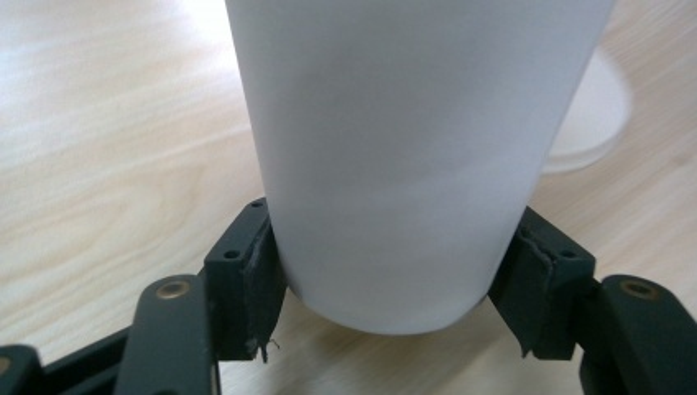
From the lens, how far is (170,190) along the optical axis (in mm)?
141

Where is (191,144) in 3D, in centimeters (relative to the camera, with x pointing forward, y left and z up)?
(15.6, 6.9, 2.4)

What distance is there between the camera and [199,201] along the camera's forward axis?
13.8 centimetres

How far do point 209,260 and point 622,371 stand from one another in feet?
0.236

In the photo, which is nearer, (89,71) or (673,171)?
(673,171)

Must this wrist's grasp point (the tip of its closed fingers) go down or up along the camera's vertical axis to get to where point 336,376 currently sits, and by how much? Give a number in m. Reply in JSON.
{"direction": "down", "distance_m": 0.045}

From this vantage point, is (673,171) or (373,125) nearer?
(373,125)

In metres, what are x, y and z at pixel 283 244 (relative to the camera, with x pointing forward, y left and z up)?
(0.076, 0.014, -0.010)

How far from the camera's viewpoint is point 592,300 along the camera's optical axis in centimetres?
6.7

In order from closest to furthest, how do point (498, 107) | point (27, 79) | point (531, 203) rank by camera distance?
point (498, 107) → point (531, 203) → point (27, 79)

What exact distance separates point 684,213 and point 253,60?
167 mm

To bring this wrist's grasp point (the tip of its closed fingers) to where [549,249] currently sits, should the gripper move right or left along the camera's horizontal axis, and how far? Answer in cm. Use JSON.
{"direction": "right", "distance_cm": 3.1}

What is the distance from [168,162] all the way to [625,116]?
209 mm

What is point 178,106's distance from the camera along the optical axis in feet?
0.553

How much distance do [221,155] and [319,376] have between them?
0.097 m

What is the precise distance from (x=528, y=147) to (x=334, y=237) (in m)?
0.034

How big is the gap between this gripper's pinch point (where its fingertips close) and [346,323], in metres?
0.042

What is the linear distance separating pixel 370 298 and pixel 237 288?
2.6 cm

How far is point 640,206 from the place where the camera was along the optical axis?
0.137m

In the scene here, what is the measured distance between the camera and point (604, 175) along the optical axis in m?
0.147

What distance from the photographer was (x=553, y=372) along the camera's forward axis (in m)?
0.104

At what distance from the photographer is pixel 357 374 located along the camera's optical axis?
105 mm

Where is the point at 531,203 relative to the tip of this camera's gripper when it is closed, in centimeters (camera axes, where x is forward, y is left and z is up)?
(2.5, -6.2, 0.5)

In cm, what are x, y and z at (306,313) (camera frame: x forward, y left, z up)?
(11.3, 1.3, -3.7)

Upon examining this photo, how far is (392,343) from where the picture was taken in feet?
0.359

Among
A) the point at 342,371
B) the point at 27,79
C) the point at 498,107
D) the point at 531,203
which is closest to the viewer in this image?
the point at 498,107
